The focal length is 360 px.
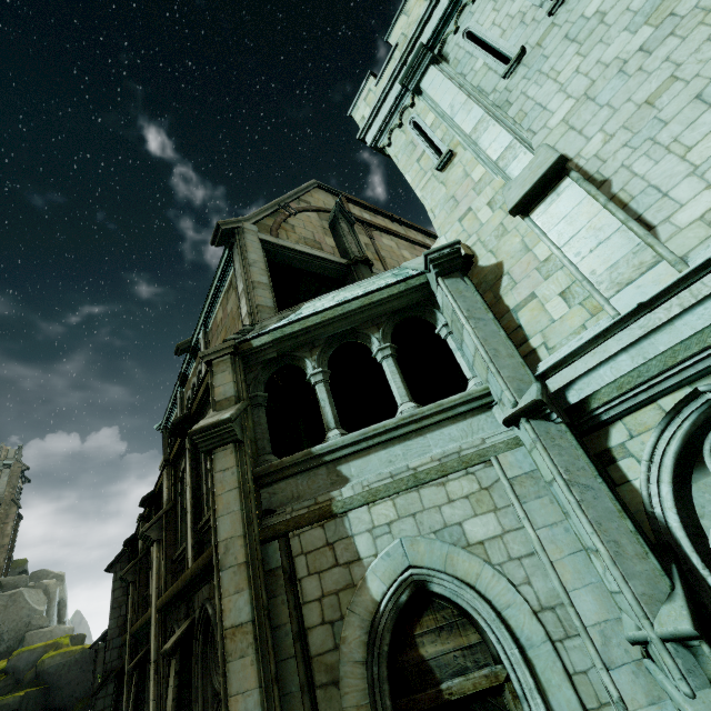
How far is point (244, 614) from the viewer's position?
4.53 meters

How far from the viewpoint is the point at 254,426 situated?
6.65 metres

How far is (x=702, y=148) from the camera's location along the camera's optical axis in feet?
13.9

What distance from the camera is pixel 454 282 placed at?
6.34 meters

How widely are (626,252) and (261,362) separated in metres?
6.16

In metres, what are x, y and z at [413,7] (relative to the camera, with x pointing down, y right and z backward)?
(-9.19, 1.54, -9.38)

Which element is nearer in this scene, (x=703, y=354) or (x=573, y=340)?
(x=703, y=354)

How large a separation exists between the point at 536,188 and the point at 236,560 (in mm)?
6857

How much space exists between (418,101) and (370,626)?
36.3 ft

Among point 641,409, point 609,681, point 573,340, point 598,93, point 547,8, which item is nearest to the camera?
point 609,681

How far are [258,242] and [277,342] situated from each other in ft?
18.0

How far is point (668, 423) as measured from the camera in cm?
421

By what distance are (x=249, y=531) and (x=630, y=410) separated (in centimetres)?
538

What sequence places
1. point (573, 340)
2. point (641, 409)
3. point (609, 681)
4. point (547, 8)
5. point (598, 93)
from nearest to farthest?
point (609, 681), point (641, 409), point (573, 340), point (598, 93), point (547, 8)

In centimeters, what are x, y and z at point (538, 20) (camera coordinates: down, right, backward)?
(-618, 337, -656)

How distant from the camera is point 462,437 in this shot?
5594mm

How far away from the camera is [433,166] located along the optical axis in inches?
332

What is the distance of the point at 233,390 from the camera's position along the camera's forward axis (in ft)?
21.5

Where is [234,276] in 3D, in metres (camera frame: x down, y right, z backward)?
(-2.40, -3.64, -10.75)

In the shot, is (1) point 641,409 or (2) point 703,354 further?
(1) point 641,409

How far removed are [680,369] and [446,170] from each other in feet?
20.2

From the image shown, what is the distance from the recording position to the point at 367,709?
13.4ft
